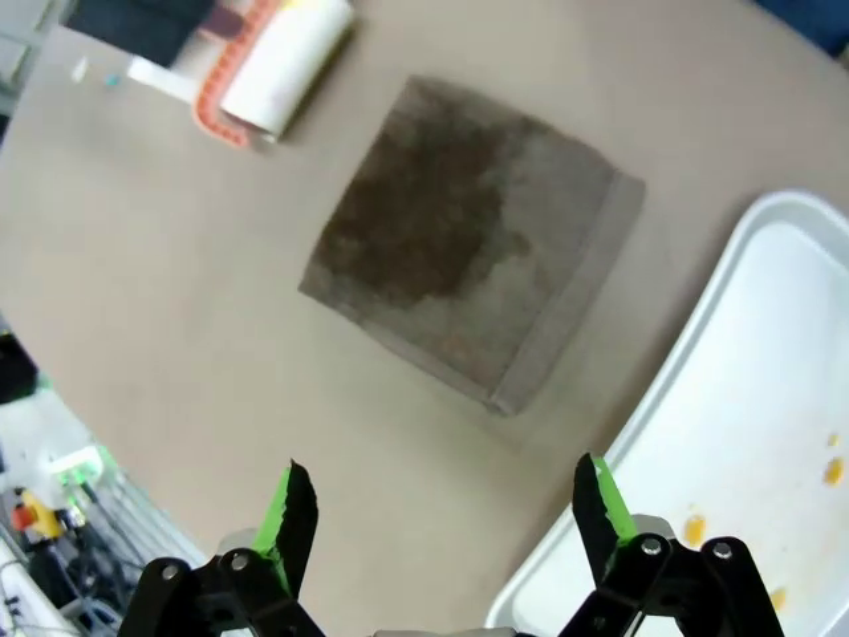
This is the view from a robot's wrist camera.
Question: Which way, left or right, should the tray @ <735, 431> be dragged across the image to reach the brown cloth @ <472, 238>?
Answer: Left.

Question: in the photo, does the tray @ <735, 431> have to go down or up to get to the brown cloth @ <472, 238>?
Answer: Up.

Question: is the brown cloth @ <472, 238> less than 6.5 cm across
Answer yes or no.
Answer: No.

